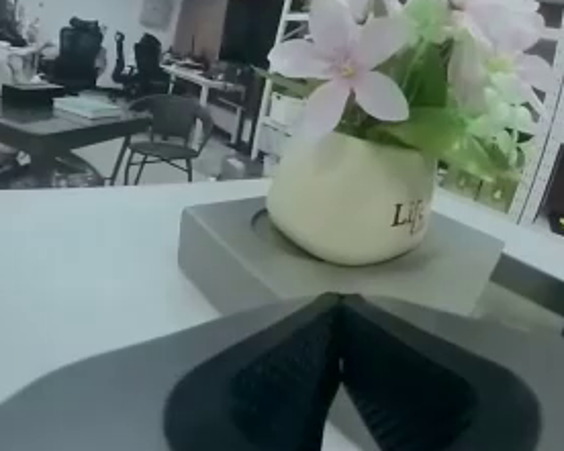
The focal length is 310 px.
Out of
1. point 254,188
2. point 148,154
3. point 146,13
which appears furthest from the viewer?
point 146,13

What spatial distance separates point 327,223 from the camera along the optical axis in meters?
0.18

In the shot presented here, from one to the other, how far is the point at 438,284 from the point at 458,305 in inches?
0.83

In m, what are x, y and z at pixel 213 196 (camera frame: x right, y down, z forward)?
(-0.085, -0.034, 0.383)

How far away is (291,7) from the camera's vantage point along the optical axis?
2.04 m

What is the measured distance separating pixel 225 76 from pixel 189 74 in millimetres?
468

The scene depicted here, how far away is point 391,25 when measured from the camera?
114 millimetres

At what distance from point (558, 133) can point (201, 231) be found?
140.5cm

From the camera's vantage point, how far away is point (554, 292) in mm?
236

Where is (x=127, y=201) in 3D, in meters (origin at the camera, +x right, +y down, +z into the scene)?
(-0.163, -0.021, 0.318)

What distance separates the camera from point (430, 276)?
193 millimetres

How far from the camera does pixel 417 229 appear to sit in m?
0.21

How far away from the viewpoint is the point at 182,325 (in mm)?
196

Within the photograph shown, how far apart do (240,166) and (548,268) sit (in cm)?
226.2

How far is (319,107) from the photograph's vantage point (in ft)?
0.47

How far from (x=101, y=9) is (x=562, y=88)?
6180mm

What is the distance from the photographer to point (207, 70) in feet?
12.48

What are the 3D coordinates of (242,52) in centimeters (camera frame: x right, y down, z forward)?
(-45.2, -173.1, 280.5)

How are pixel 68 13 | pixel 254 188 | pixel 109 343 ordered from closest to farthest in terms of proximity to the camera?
pixel 109 343, pixel 254 188, pixel 68 13

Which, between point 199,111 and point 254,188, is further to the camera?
point 199,111

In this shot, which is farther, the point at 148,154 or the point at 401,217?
the point at 148,154

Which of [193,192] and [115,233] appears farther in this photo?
[193,192]

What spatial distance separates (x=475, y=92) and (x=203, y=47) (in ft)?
16.74
